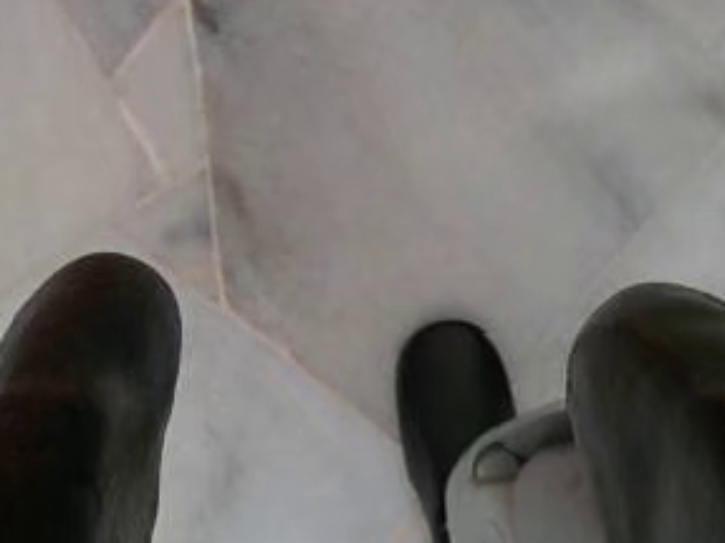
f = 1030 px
Guess how far the spot at (301,450) is from the lens. Tell me briefly.
Answer: 65.5 cm, roughly.
Where along the depth axis is the spot at (26,511), counting from the camera? Tell me briefly.
Answer: 6.4 cm from the camera.
Distance from the spot at (137,218) to the spot at (26,511)? Tell me briefly.
Answer: Roughly 60.8 cm.
Judging from the image, how far is the spot at (301,450) from the spot at (342,119)? Tell me briefly.
Answer: Roughly 21.2 cm in a straight line.
